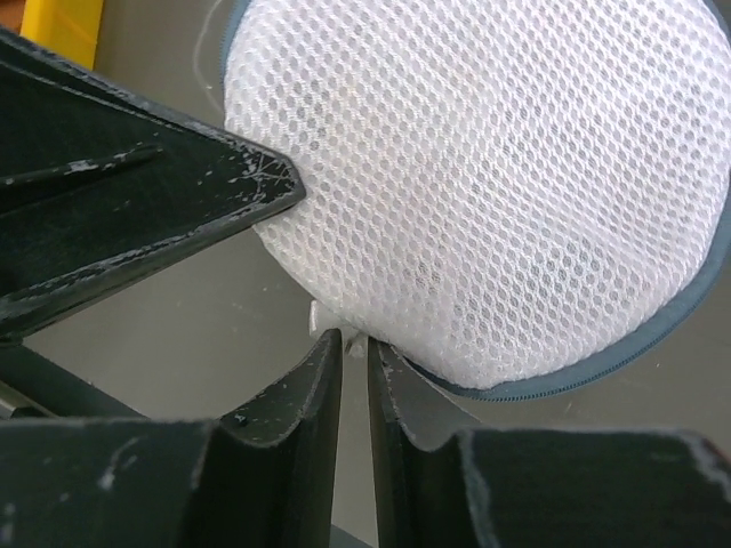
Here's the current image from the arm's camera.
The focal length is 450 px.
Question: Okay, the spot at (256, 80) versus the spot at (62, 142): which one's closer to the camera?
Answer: spot at (62, 142)

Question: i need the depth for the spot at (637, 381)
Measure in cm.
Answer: 24

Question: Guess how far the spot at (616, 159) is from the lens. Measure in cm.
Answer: 13

